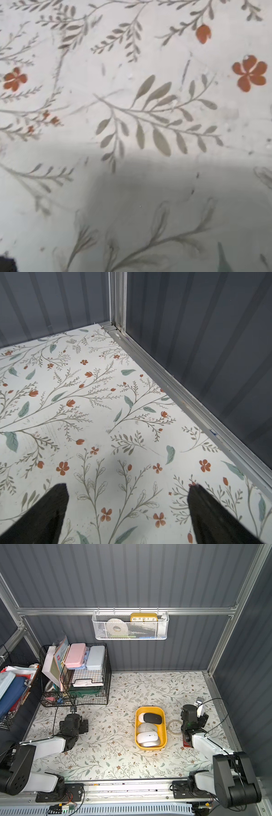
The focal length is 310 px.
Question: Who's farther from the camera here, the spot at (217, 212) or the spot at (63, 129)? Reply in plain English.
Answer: For the spot at (217, 212) versus the spot at (63, 129), the deeper object is the spot at (63, 129).

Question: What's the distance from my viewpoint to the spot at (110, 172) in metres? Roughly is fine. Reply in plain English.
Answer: The z-distance from the camera to the spot at (110, 172) is 0.15 m.

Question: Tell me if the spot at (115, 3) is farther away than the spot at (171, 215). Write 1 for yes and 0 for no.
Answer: 1

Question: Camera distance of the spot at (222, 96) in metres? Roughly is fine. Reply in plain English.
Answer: From the viewpoint of this photo, the spot at (222, 96) is 0.14 m away.

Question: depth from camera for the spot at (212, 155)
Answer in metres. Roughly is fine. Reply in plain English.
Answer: The camera's distance to the spot at (212, 155) comes out to 0.14 m.

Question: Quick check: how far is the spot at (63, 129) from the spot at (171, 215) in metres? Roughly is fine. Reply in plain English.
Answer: Taking depth into account, the spot at (63, 129) and the spot at (171, 215) are 0.07 m apart.

